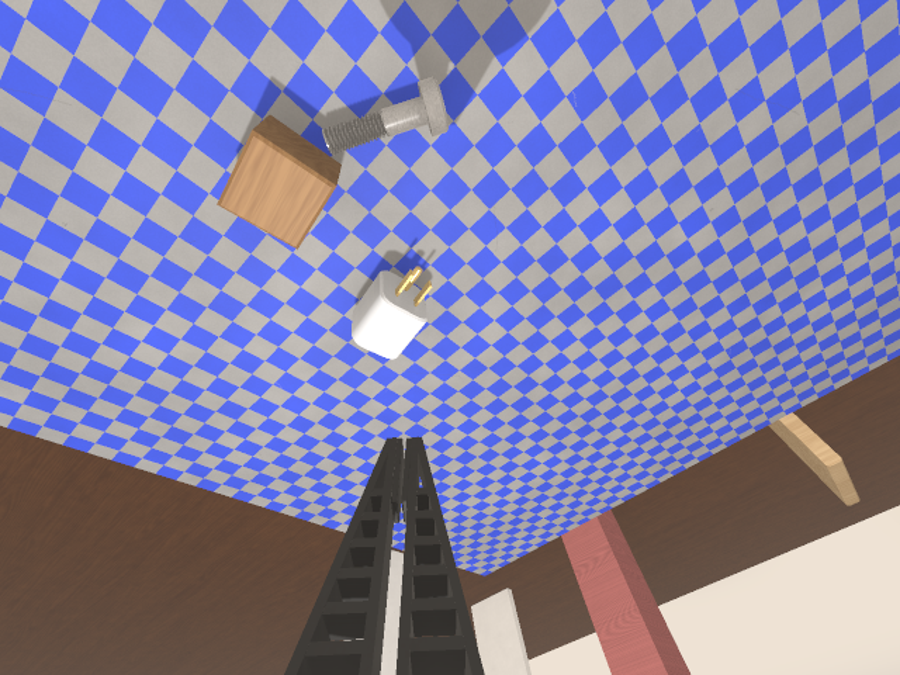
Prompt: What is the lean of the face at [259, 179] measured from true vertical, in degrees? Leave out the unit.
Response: 90

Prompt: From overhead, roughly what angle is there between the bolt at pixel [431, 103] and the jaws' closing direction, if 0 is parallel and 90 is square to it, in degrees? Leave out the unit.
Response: 15

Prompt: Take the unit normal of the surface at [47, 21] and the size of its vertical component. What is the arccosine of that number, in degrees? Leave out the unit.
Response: 0

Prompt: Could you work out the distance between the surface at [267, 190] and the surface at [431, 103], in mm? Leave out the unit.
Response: 79

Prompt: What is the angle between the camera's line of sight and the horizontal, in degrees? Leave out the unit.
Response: 51

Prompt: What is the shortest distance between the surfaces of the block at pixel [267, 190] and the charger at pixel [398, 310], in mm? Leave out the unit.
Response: 47

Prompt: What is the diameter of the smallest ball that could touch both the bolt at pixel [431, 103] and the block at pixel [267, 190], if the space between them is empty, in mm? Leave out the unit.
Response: 4

